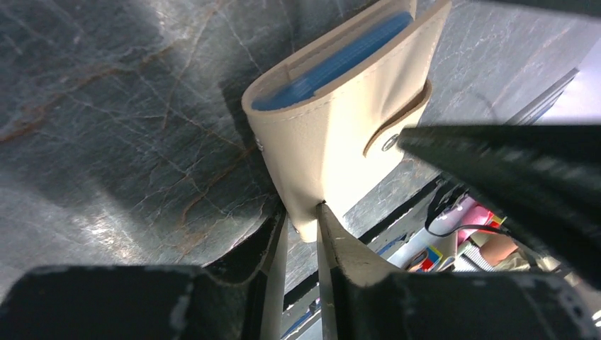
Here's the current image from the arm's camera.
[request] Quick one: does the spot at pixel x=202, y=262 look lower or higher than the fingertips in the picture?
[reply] lower
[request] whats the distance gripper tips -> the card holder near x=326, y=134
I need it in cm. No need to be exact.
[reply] 6
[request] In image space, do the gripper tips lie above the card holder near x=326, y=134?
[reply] no
